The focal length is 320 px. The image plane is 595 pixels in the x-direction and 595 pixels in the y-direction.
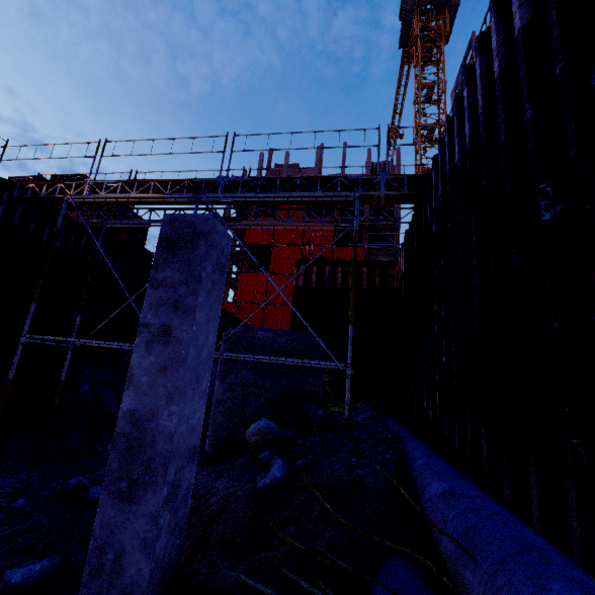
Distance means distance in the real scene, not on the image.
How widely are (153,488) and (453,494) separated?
8.74 feet

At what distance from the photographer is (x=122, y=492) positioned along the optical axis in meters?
2.90

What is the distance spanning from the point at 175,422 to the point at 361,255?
3878 cm

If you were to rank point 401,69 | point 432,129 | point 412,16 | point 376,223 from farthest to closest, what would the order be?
point 401,69 > point 412,16 > point 432,129 > point 376,223

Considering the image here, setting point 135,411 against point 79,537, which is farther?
point 79,537

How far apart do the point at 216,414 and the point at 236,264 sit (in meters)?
43.1

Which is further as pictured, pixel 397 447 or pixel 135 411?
pixel 397 447

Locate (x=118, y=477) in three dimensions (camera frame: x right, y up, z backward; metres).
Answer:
(-1.63, -1.63, -2.94)

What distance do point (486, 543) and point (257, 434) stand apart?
14.9ft

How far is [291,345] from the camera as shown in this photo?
923 cm

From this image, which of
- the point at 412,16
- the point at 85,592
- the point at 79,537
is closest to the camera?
the point at 85,592

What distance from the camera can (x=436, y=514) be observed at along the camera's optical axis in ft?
9.61

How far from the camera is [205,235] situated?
11.3ft

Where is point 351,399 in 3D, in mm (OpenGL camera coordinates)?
(1765, -3354, -10835)

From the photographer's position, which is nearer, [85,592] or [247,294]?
[85,592]

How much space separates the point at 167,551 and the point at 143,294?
14.8 m

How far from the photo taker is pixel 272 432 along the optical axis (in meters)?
6.18

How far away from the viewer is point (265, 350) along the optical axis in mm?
9082

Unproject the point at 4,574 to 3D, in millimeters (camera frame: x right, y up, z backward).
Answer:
(-3680, -3468, -4050)

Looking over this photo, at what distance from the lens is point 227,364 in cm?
948

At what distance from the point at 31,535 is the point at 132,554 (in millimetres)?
3898

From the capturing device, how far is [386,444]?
5.37 metres

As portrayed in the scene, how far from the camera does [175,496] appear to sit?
3.06 m
